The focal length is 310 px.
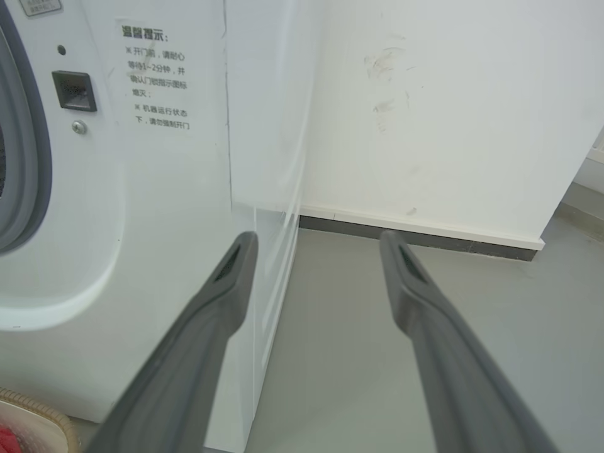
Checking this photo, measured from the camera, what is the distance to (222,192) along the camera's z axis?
0.19m

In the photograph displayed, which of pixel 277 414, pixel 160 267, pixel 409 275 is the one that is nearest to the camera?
pixel 409 275

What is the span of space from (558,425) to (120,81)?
765 millimetres

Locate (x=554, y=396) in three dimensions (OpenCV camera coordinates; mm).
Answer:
(475, 320, 549)

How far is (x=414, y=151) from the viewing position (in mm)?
782

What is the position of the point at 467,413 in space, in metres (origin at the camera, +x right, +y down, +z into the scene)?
(0.032, 0.036, 0.057)

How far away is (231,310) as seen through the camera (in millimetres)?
85

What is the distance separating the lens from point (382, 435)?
0.48 meters

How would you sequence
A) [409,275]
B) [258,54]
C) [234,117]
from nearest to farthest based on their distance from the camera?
1. [409,275]
2. [234,117]
3. [258,54]

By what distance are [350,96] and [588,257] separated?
92.6cm

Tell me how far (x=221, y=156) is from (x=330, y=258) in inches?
26.92

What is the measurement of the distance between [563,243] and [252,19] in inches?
48.43

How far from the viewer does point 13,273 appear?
30.6 centimetres

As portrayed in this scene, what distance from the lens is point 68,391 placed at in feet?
1.28

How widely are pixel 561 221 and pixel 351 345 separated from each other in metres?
1.04

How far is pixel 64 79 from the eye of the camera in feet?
0.61

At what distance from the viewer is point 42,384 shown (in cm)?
39.2

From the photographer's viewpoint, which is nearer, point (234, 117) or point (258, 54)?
point (234, 117)

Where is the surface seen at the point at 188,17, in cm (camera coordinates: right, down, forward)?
(-5.3, -9.7, 14.2)

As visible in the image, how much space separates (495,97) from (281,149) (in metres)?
0.61

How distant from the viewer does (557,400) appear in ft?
1.77

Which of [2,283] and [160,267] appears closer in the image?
[160,267]

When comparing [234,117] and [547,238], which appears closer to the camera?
[234,117]
